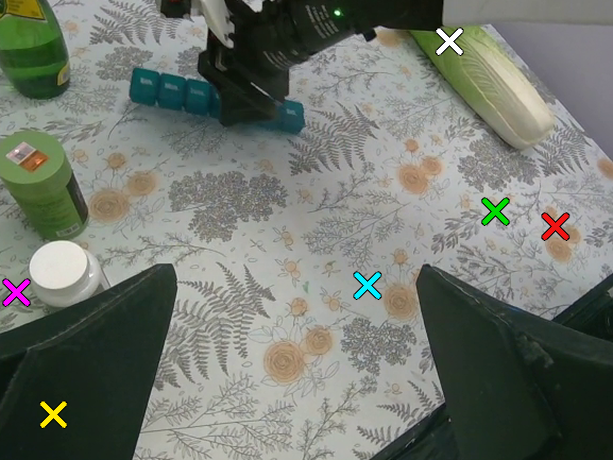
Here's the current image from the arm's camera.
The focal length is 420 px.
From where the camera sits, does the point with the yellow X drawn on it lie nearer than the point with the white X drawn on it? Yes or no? yes
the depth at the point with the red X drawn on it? 57.6 centimetres
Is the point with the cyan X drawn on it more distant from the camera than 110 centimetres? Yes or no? no
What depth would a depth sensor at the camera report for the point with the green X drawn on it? 55.8 centimetres
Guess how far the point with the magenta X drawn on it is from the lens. 36.4 centimetres
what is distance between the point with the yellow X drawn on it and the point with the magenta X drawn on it 35.5 centimetres
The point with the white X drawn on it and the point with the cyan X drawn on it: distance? 39.6 centimetres
